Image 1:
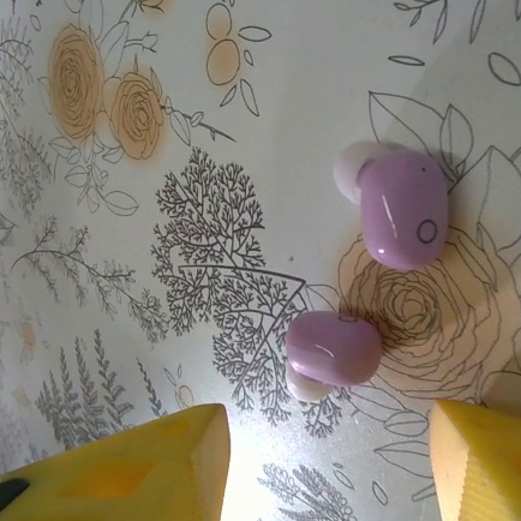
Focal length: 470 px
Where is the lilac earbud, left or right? Right.
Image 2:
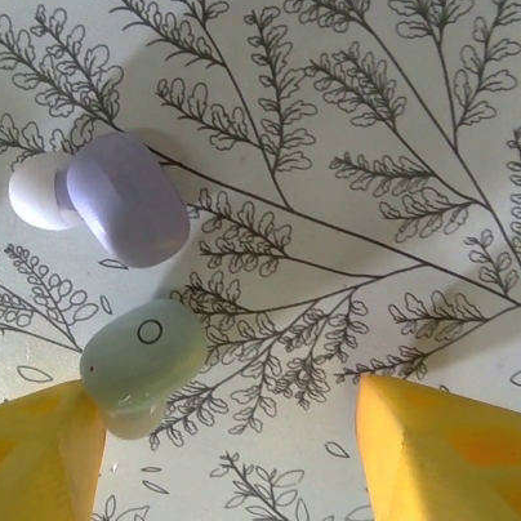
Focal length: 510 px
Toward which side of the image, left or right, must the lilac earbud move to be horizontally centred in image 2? Right.
